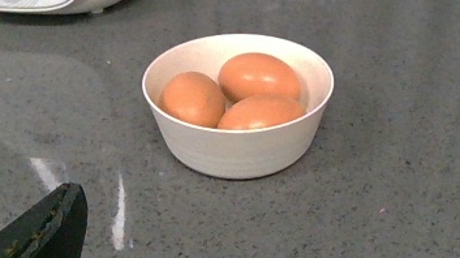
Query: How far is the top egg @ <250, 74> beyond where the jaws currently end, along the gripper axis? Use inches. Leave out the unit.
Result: 9.0
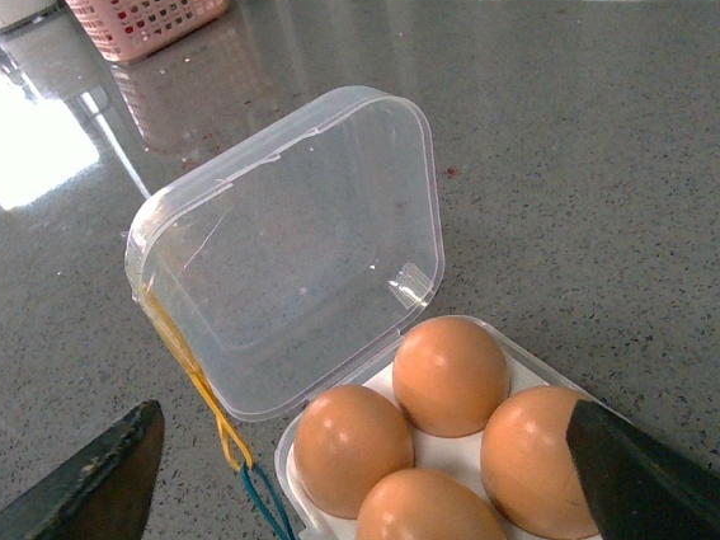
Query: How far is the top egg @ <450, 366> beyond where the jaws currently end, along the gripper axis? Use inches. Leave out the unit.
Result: 2.5
